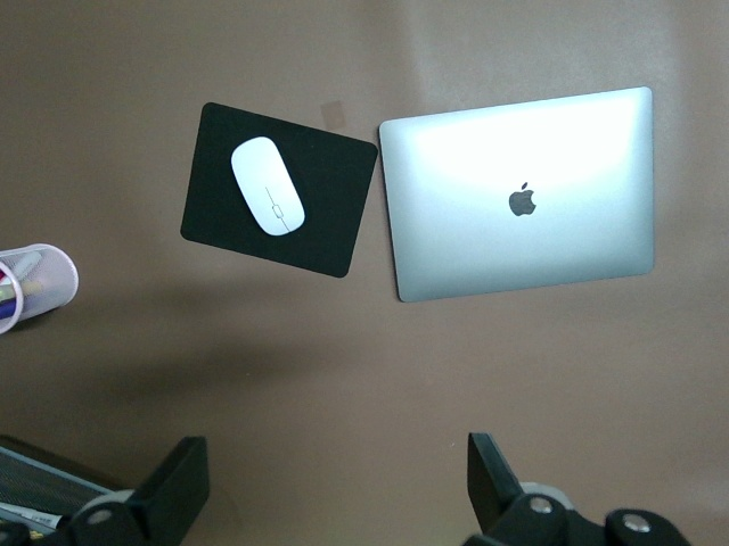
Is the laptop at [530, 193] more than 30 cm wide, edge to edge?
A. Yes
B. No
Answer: B. No
